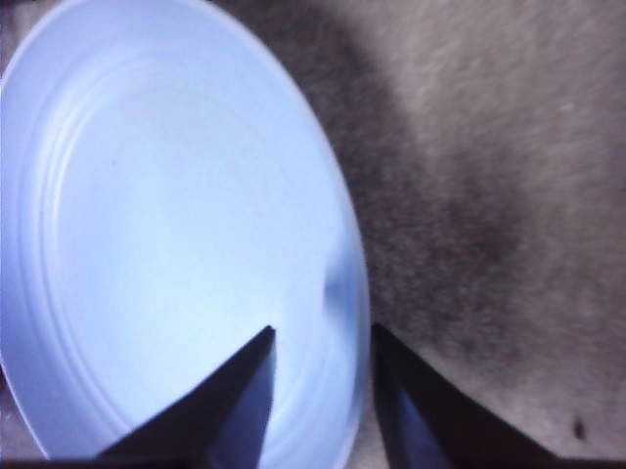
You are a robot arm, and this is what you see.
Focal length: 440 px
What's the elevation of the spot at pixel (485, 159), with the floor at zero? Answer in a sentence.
Its height is 0.000 m.
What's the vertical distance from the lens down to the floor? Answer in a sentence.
The camera is at 0.120 m.
